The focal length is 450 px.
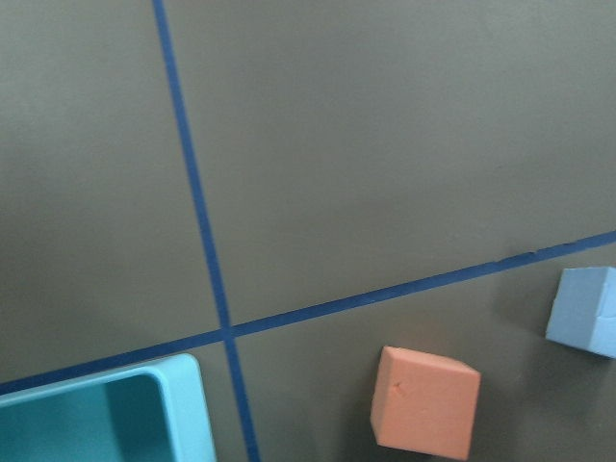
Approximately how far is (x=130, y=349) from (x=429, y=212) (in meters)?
0.279

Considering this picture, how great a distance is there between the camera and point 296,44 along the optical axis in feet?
1.293

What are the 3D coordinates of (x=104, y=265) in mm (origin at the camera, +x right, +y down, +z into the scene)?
(-175, 27, 384)

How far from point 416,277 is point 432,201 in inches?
2.61

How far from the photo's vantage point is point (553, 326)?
0.365 meters

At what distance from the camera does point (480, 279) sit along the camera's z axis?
375mm

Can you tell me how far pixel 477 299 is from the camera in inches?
14.72

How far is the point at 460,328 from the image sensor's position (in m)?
0.372

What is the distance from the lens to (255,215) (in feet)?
1.259

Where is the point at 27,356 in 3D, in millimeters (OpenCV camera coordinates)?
(-239, 105, 380)

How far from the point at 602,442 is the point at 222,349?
0.320 m

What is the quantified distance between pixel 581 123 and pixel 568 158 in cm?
3.3

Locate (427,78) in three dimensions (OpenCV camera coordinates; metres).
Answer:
(0.104, -0.135, 0.390)

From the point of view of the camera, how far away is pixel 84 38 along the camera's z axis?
0.398m

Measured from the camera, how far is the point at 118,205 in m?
0.386

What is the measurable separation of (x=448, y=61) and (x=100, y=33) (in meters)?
0.309

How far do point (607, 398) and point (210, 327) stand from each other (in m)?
0.333

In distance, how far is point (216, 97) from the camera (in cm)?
39.2
